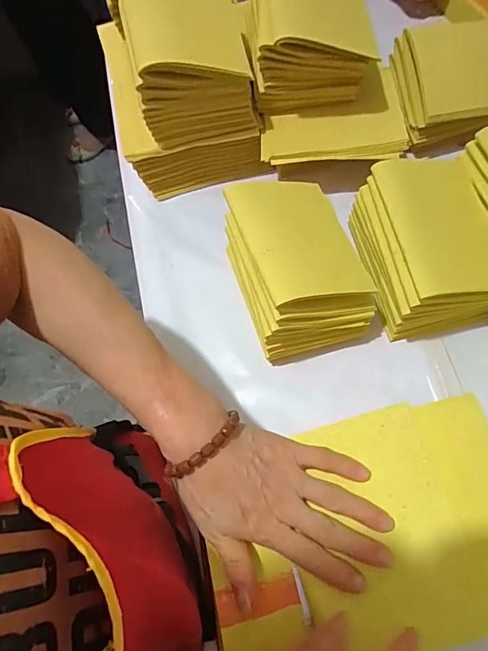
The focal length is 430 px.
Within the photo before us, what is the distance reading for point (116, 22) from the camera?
58.7cm

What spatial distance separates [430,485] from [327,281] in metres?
0.192

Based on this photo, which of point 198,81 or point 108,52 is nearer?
point 198,81

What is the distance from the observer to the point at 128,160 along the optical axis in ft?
1.749

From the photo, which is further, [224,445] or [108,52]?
[108,52]

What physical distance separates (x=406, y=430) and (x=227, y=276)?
0.299 meters

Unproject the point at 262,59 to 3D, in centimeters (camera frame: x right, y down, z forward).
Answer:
(2.1, -27.8, 47.2)

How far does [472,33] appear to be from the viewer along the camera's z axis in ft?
1.738

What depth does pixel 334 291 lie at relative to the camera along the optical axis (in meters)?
0.391

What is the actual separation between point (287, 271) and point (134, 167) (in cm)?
26.6

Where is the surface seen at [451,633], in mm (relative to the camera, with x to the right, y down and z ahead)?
(134, 199, 258)

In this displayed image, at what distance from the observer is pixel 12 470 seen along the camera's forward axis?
180 millimetres

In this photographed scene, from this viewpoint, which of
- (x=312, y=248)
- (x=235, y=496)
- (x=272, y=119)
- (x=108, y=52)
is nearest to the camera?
(x=235, y=496)

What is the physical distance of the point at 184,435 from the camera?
28.1cm

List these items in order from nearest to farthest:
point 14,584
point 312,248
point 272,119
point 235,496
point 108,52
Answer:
point 14,584
point 235,496
point 312,248
point 272,119
point 108,52

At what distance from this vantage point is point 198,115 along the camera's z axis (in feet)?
1.630

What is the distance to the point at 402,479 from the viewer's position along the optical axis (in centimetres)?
30.0

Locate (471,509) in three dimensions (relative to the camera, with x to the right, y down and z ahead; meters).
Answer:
(0.160, 0.130, 0.285)

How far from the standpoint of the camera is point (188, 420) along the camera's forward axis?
0.935 feet

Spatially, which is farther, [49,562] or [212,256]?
[212,256]

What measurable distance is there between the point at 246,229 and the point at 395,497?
27.5cm

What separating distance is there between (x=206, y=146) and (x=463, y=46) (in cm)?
33.4

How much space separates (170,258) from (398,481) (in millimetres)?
383
